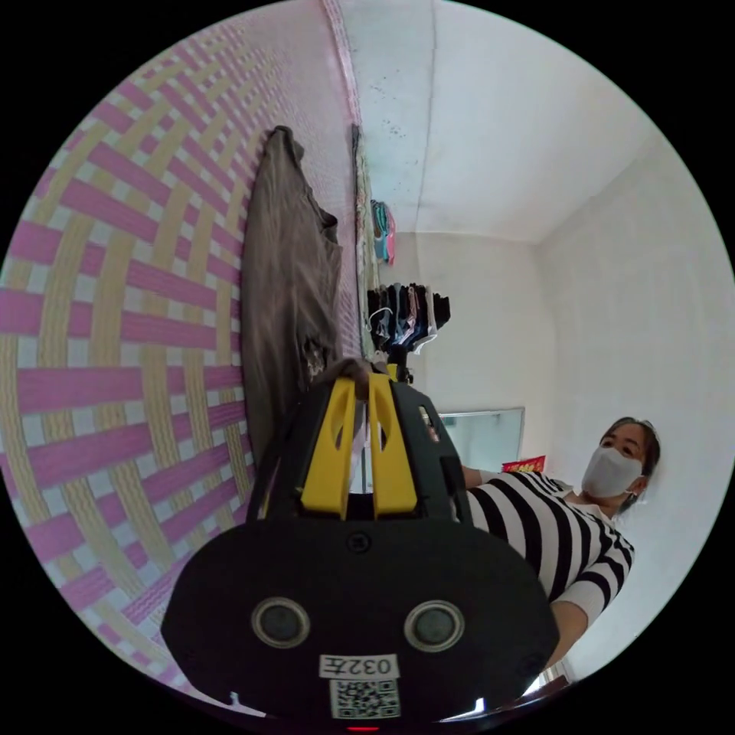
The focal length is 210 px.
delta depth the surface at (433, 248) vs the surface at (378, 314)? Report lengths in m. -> The extra depth of the surface at (433, 248) over the surface at (378, 314) is 1.08 m.
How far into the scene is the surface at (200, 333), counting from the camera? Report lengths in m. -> In camera coordinates, the surface at (200, 333) has a depth of 0.10 m.
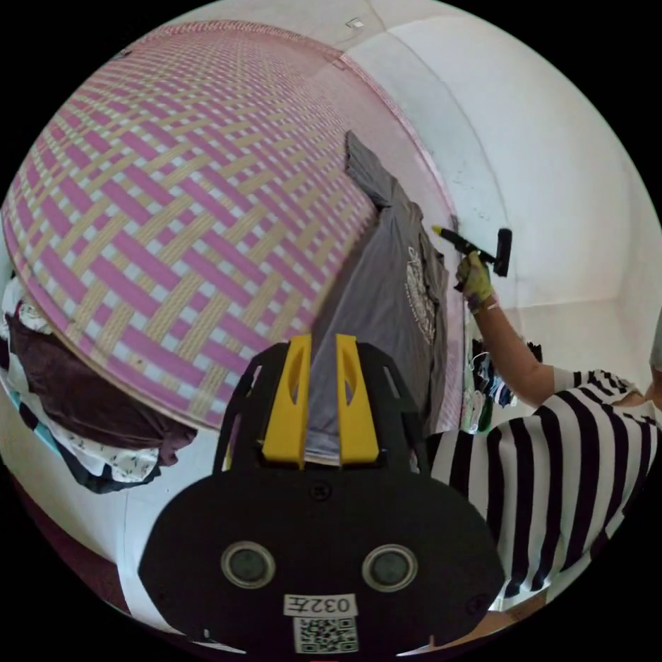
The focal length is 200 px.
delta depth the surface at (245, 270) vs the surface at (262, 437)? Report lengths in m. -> The extra depth of the surface at (245, 270) over the surface at (262, 437) is 0.09 m.
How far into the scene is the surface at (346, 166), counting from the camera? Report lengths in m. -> In camera coordinates, the surface at (346, 166) has a depth of 0.29 m.
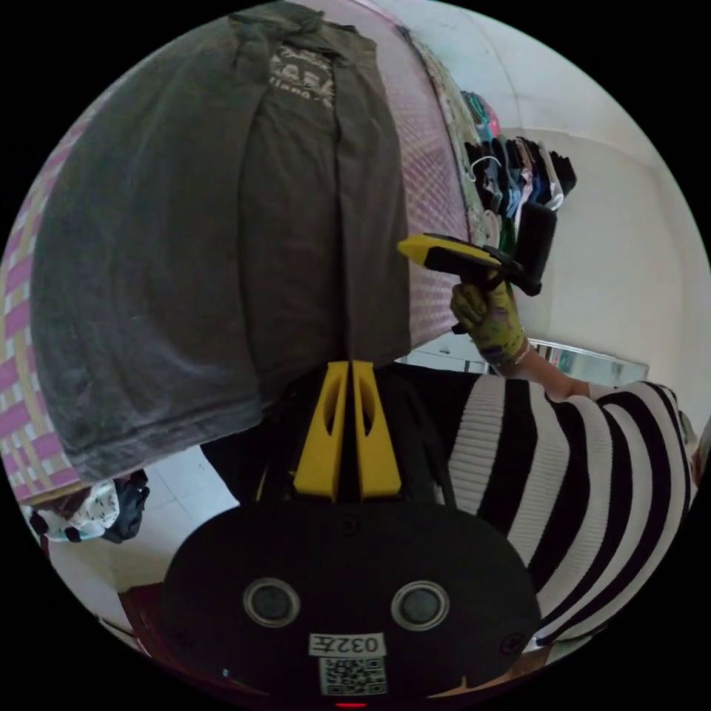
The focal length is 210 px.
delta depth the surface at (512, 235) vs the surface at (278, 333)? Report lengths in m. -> The extra depth of the surface at (512, 235) over the surface at (278, 333) is 0.37 m.
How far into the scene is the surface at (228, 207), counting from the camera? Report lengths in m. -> In camera coordinates, the surface at (228, 207) has a depth of 0.09 m.
